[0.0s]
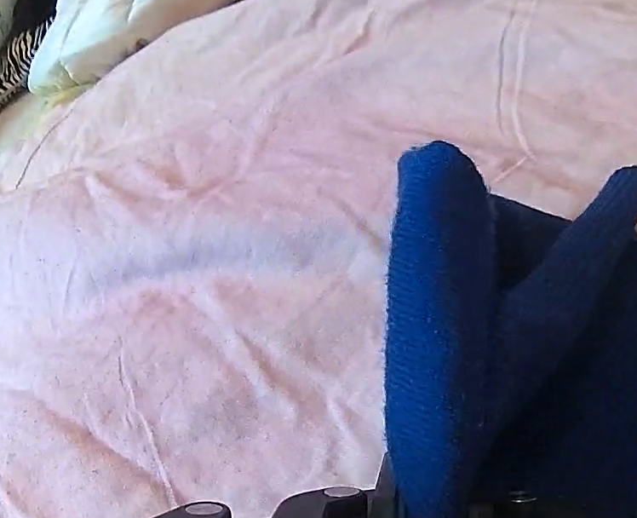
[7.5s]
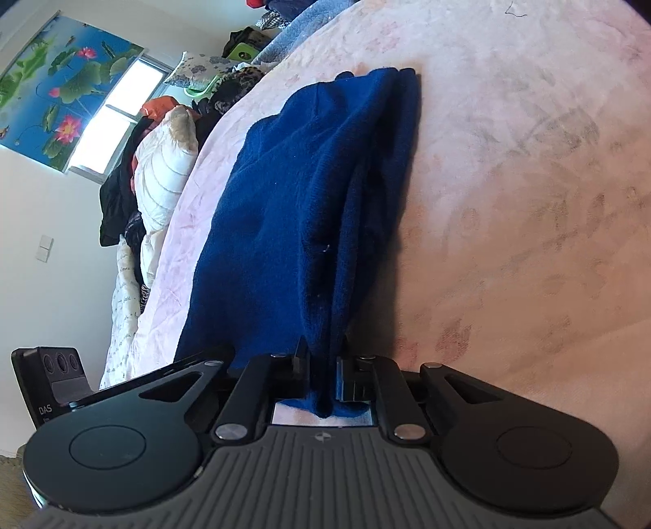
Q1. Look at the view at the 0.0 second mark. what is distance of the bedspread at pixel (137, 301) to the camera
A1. 28.1 cm

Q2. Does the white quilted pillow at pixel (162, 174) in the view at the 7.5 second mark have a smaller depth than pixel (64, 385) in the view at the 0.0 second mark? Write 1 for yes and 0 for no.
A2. 0

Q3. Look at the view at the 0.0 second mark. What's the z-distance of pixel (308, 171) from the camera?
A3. 28.3 cm

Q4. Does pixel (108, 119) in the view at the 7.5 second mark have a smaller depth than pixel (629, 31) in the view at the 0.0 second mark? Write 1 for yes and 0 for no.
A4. 0

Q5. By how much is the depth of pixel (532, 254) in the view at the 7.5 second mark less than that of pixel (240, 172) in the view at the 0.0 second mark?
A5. 20.3 cm

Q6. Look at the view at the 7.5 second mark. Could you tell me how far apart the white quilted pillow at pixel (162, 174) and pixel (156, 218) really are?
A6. 13.7 cm

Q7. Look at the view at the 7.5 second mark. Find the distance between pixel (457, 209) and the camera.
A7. 13.4 cm

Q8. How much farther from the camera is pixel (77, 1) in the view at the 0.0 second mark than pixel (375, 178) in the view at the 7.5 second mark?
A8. 31.6 cm

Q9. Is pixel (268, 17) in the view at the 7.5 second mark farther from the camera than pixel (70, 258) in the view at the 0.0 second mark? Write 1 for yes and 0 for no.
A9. 1

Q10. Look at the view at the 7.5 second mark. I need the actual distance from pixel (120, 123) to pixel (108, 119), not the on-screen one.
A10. 11.6 cm

